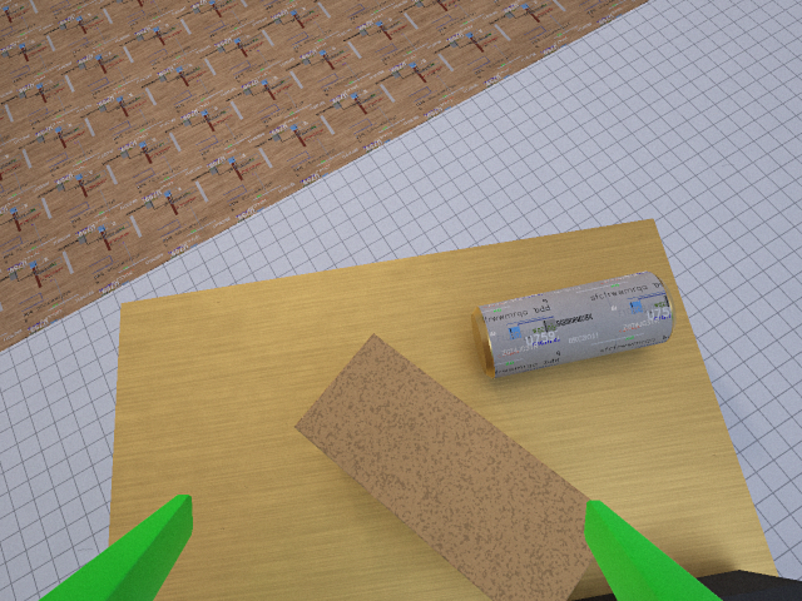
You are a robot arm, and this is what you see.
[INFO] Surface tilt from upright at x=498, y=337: 77°
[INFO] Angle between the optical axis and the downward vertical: 22°
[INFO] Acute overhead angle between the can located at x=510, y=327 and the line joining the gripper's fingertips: 12°
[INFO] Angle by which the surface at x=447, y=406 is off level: 0°
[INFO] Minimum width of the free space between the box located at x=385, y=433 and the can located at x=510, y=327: 4.0cm
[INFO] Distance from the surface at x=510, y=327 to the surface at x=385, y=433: 12.4cm
